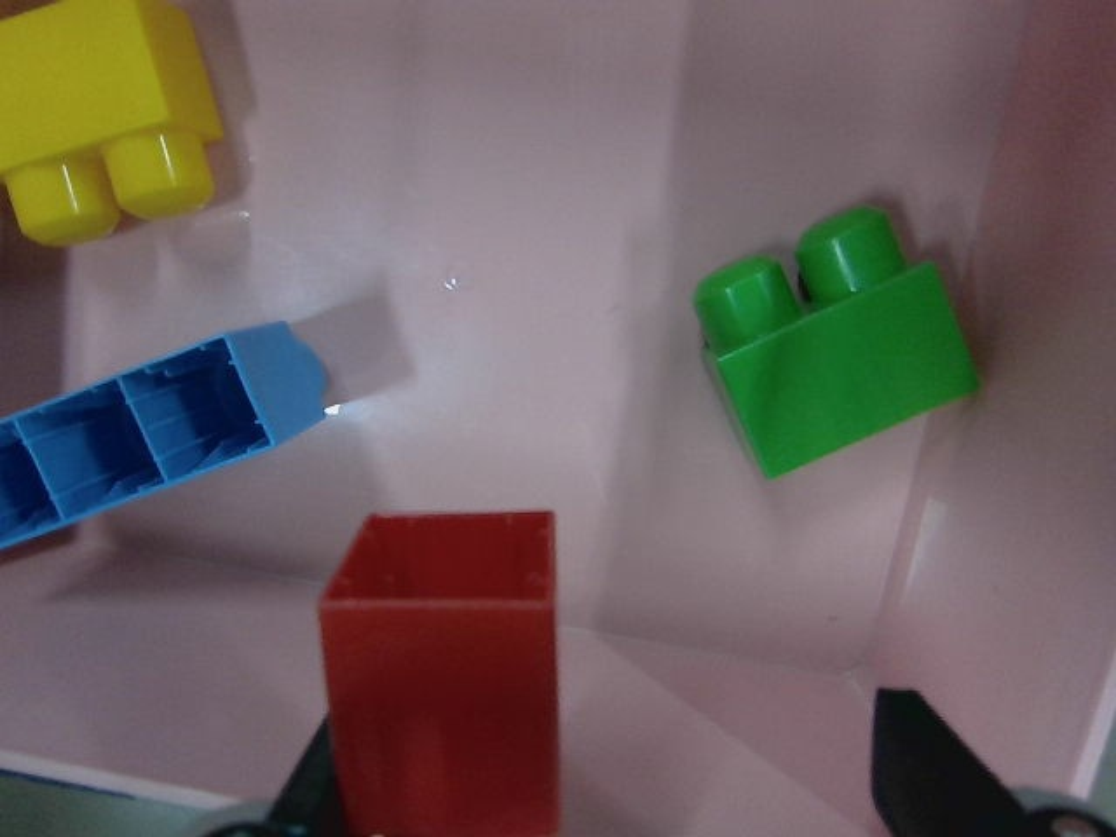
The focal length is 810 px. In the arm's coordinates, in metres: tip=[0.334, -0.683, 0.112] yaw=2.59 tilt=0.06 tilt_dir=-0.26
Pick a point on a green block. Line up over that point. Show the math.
Green block: pixel (820, 375)
Spot straight below the gripper: (619, 560)
Gap right in the image ≈ 0.056 m
Gap up in the image ≈ 0.062 m
Image right, in the arm's axes = (cos(yaw), sin(yaw)) = (cos(2.59), sin(2.59)) = (-0.852, 0.524)
Image up, in the arm's axes = (-sin(yaw), cos(yaw)) = (-0.524, -0.852)
Move = gap right × image right + gap up × image up = 0.056 × (-0.852, 0.524) + 0.062 × (-0.524, -0.852) = (-0.080, -0.023) m
Target = tip + move = (0.334, -0.683) + (-0.080, -0.023) = (0.254, -0.706) m
Length of the move = √((-0.080)² + (-0.023)²) = 0.083 m
Already lined up (within 0.02 m)? 0.083 ≥ 0.02, so no
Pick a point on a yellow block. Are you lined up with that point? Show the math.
Yellow block: pixel (107, 96)
Spot straight below the gripper: (619, 560)
Gap right in the image ≈ -0.139 m
Gap up in the image ≈ 0.141 m
Image right, in the arm's axes = (cos(yaw), sin(yaw)) = (cos(2.59), sin(2.59)) = (-0.852, 0.524)
Image up, in the arm's axes = (-sin(yaw), cos(yaw)) = (-0.524, -0.852)
Move = gap right × image right + gap up × image up = -0.139 × (-0.852, 0.524) + 0.141 × (-0.524, -0.852) = (0.045, -0.193) m
Target = tip + move = (0.334, -0.683) + (0.045, -0.193) = (0.379, -0.876) m
Length of the move = √(0.045² + (-0.193)²) = 0.198 m
Lined up (within 0.02 m)? 0.198 ≥ 0.02, so no
